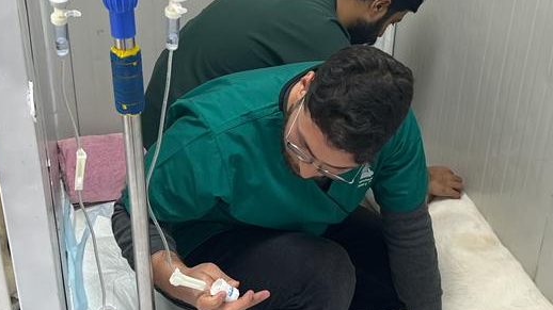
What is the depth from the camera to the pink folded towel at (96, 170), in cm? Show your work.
Edge pixels: (91, 135), (91, 204)
True span parallel to the image plane ≈ 17.9 cm
Apparent span = 204 - 135 = 69 px
Focal length ≈ 860 px
Distance from the camera = focal length · true span / apparent span = 860 · 17.9 / 69 = 223.1 cm
